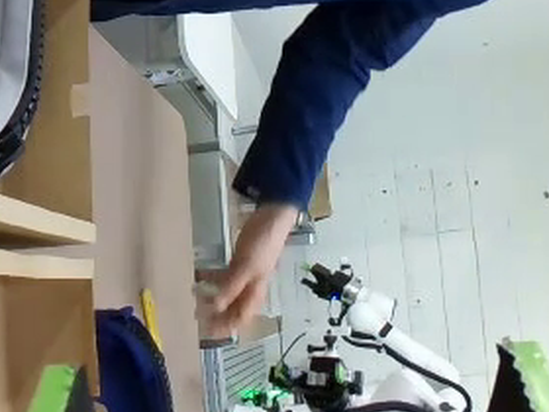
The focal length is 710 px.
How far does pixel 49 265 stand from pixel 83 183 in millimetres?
109

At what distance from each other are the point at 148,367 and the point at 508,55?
3.51 m

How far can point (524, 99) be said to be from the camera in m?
3.69

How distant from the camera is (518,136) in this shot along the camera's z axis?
364.8 centimetres

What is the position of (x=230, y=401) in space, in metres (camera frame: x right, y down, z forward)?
(-0.126, 0.563, 1.998)

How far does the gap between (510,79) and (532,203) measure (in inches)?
27.43

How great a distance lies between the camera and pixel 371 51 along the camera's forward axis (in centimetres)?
89.8

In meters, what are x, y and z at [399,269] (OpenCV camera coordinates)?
(0.639, 0.328, 3.604)

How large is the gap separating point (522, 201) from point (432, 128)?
0.62m

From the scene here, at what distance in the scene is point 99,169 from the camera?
80.5cm

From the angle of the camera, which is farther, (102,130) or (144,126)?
(144,126)

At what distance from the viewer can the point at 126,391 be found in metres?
0.69

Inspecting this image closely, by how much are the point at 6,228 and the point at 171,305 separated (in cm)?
65.1

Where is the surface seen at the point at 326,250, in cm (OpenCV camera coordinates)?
(27.1, 23.0, 368.7)

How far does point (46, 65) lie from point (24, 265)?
22.5 centimetres

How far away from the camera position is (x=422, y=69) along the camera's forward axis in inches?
149.63

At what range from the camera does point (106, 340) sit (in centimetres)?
67.8

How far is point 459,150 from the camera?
3.68m

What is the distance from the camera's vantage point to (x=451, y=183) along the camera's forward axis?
3.65 meters
